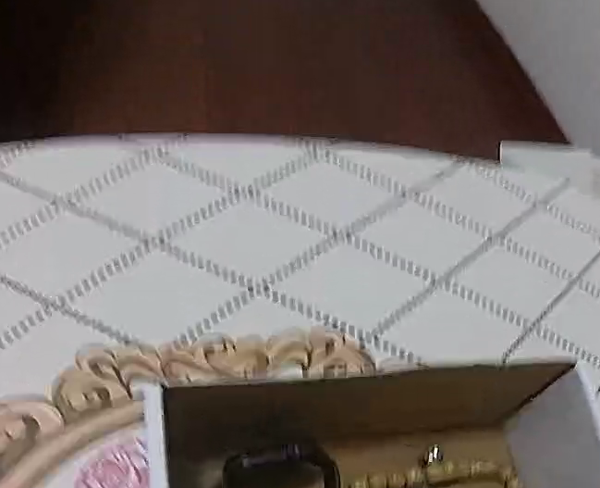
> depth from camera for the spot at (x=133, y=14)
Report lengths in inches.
Around 48.6 inches.
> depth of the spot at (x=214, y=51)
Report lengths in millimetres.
It's 1188 millimetres away.
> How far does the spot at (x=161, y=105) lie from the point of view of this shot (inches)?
Roughly 41.4 inches from the viewpoint.
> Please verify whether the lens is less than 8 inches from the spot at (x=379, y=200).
No.
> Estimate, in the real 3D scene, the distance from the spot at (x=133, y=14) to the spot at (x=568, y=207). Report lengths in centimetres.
It's about 115.4 centimetres.
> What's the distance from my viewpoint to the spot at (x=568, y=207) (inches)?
Close to 15.6 inches.
